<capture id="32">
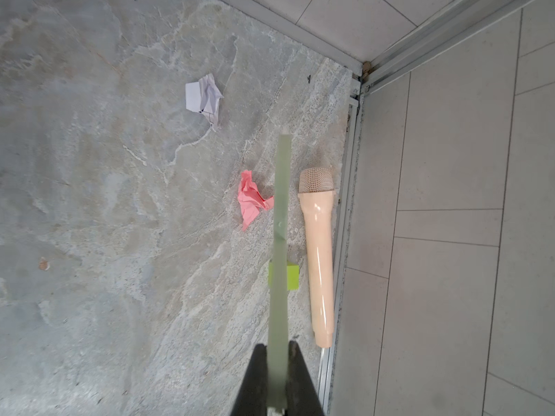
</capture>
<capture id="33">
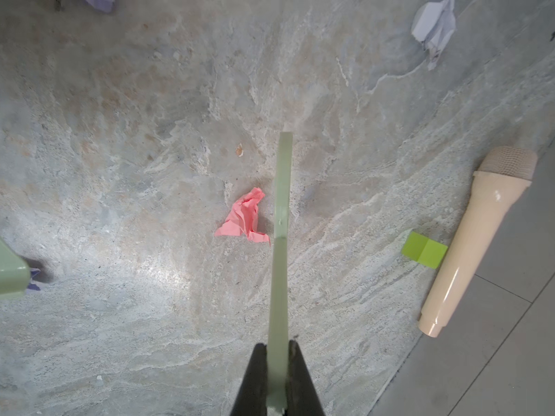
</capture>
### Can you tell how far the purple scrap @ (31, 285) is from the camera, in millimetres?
228 millimeters

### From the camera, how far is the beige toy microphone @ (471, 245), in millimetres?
285 millimeters

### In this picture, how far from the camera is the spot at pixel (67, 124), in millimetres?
210 millimeters

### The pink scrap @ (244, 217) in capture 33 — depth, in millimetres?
256 millimeters

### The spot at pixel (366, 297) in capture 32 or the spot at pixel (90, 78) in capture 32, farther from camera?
the spot at pixel (366, 297) in capture 32

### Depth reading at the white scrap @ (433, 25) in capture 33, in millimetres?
243 millimeters

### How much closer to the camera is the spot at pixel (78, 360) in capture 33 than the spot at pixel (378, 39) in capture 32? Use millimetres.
117 millimeters

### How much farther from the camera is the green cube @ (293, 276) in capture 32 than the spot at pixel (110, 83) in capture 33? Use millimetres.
81 millimeters

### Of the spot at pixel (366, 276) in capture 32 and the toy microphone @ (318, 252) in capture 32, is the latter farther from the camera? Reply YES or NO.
NO

